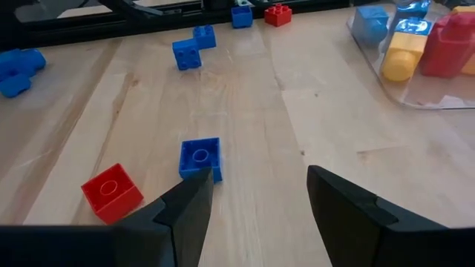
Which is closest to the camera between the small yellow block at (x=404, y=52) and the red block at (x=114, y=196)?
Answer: the red block
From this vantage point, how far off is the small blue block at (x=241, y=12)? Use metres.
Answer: 0.393 metres
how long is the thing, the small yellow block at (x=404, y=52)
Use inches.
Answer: 2.1 inches
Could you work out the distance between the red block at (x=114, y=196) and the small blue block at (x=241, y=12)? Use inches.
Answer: 13.4 inches
